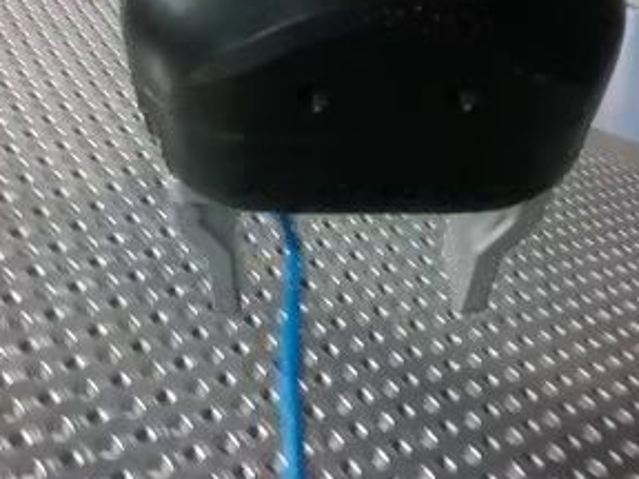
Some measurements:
Taking depth into account, point <245, 462> and point <478, 338> are 0.156 m apart.
Taking depth into account, point <396, 253> and point <577, 307> are 0.114 m apart.
Taking depth into account, point <382, 229> and point <76, 178> are 0.181 m apart.
